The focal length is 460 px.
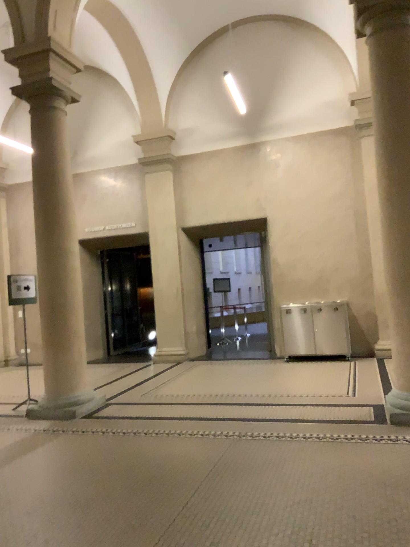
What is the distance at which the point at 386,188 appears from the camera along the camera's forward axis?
467 centimetres

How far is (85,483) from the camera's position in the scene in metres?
3.56

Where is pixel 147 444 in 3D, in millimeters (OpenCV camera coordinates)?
(-537, 1674, 4328)

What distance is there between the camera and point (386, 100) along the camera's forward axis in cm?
463

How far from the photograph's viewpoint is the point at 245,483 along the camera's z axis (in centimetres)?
332

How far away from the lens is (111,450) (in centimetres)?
423

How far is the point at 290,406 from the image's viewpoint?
498 cm

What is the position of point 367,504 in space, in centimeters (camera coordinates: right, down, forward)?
(104, 151, 292)

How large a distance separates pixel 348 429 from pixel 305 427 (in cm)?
40

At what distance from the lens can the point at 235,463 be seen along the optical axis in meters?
3.68

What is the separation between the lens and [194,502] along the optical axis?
310cm

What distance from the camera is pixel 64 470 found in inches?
152

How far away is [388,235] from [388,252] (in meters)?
0.19

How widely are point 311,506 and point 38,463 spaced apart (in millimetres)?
2434

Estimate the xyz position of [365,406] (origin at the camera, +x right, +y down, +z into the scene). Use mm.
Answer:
(1689, 1451, 4793)
